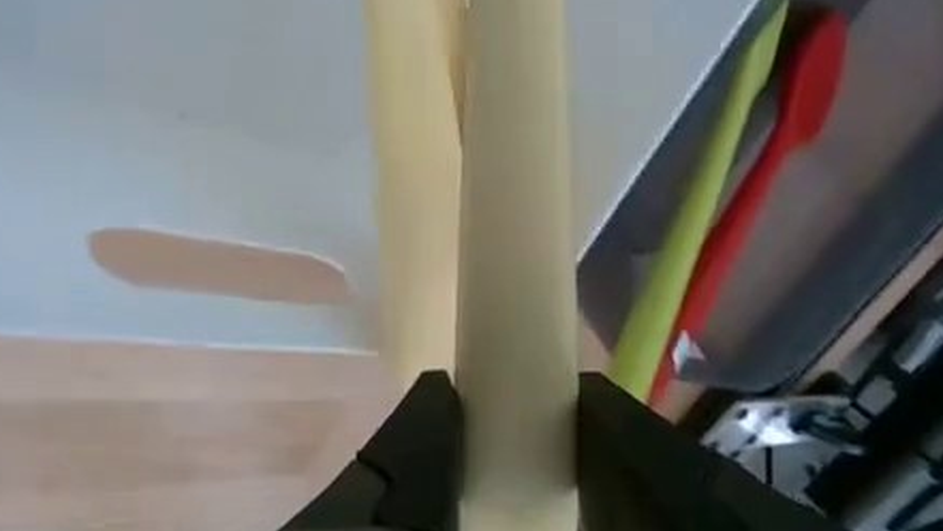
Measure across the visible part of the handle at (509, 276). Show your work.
Real size: about 1.6 cm
Endpoints: (460, 276), (574, 276)
Size in the image = 574 - 460 = 114 px
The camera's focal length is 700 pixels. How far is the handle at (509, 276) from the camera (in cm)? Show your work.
Depth = focal length * real size / size in the image = 700 * 1.6 / 114 = 9.8 cm
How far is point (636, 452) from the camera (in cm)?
7.8
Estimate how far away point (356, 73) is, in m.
0.196
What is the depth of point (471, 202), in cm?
9.8
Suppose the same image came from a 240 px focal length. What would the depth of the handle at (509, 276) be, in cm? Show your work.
Depth = focal length * real size / size in the image = 240 * 1.6 / 114 = 3.4 cm
